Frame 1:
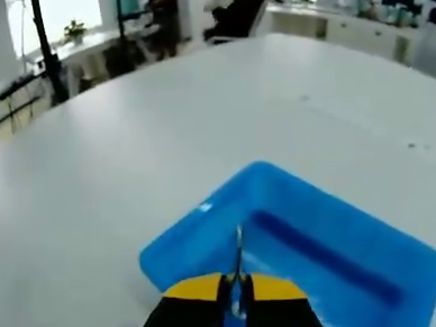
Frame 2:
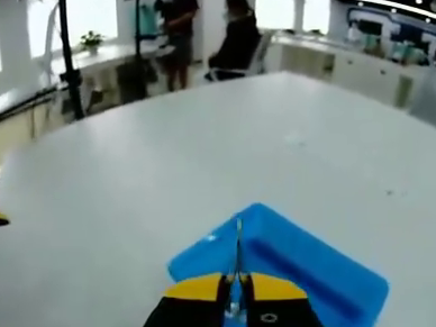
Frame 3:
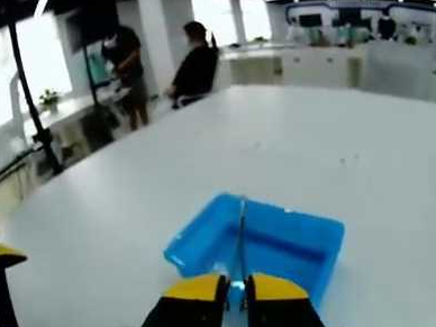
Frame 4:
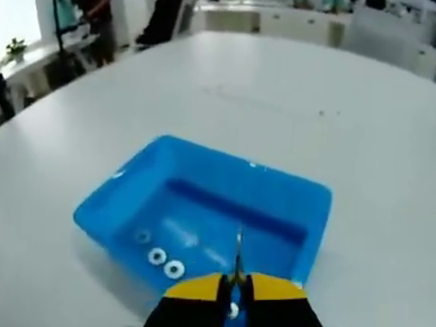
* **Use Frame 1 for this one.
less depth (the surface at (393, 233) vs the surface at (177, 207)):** surface at (393, 233)
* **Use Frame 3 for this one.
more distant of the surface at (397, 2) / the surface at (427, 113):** surface at (397, 2)
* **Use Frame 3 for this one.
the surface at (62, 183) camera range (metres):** 0.567
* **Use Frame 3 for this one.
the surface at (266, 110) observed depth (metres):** 0.744
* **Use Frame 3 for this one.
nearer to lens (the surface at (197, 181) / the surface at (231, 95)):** surface at (197, 181)
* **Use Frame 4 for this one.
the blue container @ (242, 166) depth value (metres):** 0.199
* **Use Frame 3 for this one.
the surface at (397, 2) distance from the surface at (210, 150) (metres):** 5.486
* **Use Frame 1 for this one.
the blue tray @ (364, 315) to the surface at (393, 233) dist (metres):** 0.067
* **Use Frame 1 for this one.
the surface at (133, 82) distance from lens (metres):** 0.549
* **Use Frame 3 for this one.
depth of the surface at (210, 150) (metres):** 0.561
